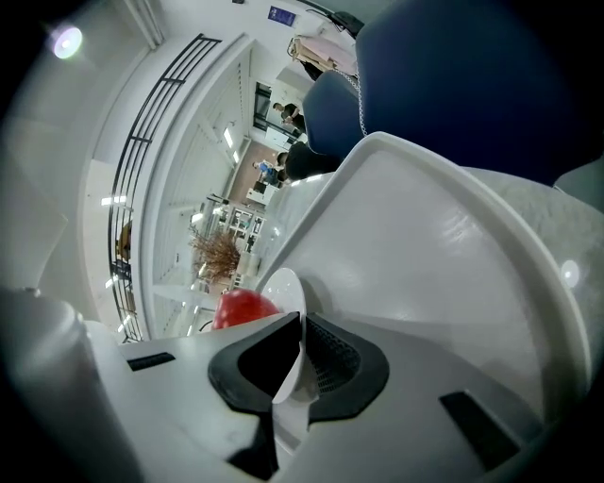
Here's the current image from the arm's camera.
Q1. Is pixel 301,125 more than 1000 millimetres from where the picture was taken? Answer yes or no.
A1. yes

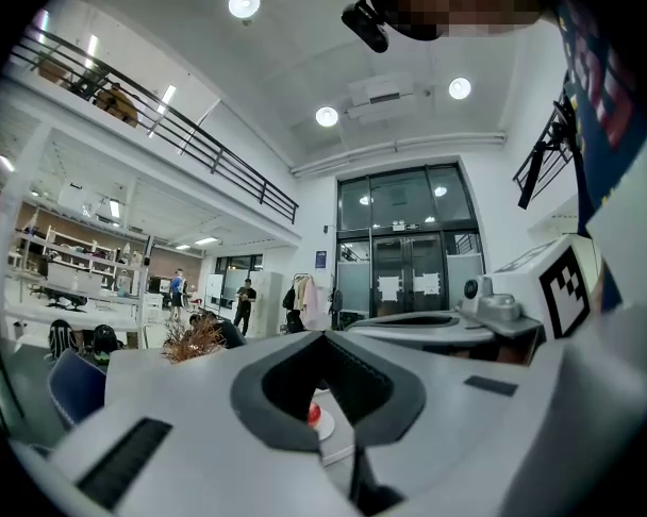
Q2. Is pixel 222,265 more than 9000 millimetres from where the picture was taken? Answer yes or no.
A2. no

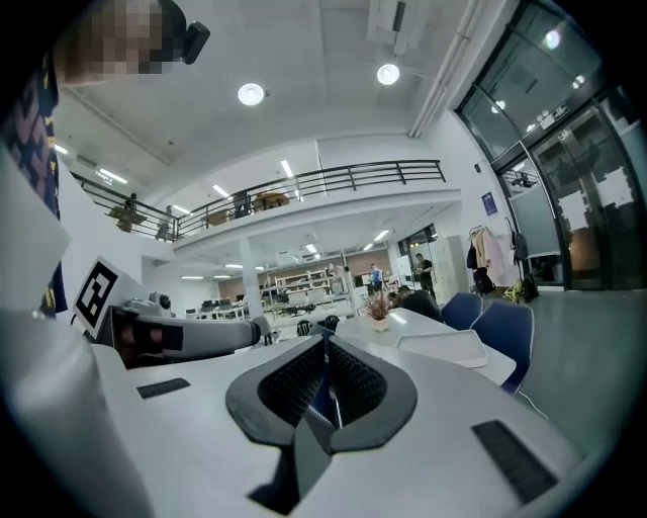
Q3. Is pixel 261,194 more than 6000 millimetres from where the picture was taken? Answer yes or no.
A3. no

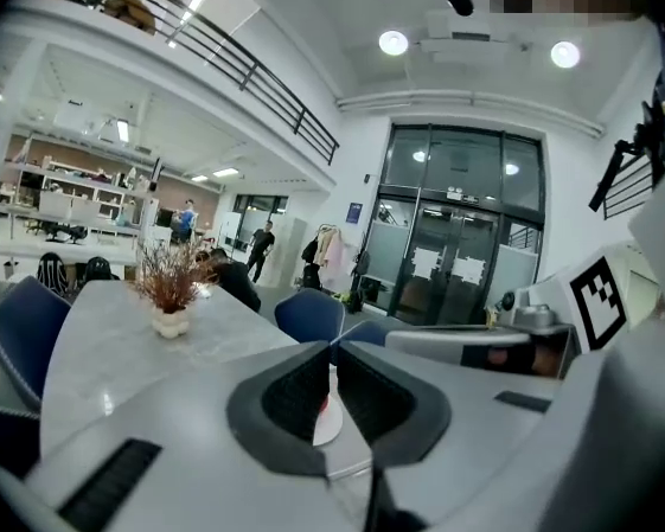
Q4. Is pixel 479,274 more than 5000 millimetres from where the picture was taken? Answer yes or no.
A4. no

